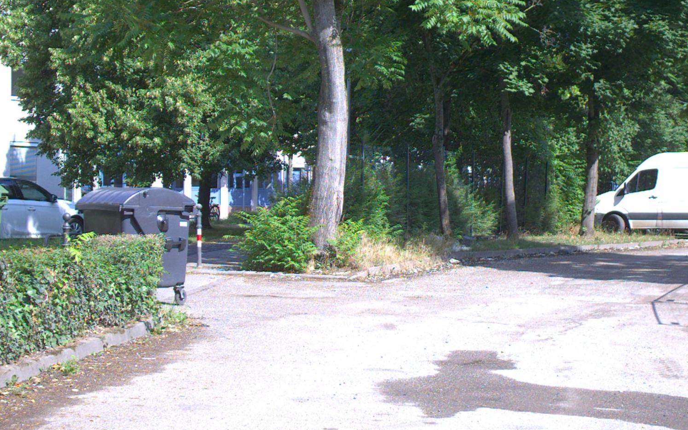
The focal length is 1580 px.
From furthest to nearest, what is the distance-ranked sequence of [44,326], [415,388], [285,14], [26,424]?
[285,14] > [415,388] > [44,326] > [26,424]

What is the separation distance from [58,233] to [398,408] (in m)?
21.8

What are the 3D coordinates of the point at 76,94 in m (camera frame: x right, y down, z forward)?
(-6.86, -3.05, 40.47)

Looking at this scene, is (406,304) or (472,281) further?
(472,281)

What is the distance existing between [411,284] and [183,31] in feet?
18.0

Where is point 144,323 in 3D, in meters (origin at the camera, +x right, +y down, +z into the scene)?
(-1.96, 1.06, 15.50)

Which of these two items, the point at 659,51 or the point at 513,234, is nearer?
the point at 659,51

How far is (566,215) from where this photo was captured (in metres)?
44.7

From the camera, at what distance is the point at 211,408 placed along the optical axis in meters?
11.5

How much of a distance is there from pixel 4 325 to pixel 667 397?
5479 millimetres

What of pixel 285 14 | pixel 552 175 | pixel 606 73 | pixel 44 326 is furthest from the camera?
pixel 552 175

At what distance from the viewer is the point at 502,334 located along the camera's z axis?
18210 mm

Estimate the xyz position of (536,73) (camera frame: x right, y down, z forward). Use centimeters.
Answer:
(416, -303, 3411)

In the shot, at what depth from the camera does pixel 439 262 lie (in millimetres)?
28647

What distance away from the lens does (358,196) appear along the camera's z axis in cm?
2791

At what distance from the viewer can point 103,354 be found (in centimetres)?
1359

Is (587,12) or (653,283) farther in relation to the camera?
(587,12)

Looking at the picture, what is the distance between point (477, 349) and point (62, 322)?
5314mm

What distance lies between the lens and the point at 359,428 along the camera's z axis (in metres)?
10.8

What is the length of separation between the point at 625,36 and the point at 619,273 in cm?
688

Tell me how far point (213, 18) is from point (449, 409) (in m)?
15.9

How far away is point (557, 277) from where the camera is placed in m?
28.4

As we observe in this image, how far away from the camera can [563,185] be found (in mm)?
45660
